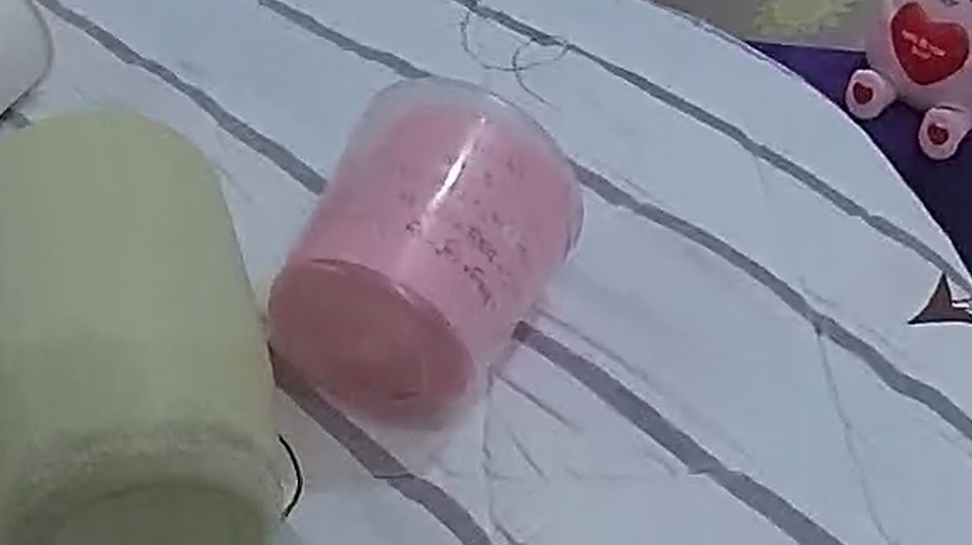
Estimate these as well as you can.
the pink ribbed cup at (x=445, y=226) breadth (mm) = 58
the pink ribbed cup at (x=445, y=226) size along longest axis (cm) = 8.5
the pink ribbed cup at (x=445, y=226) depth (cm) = 23.7
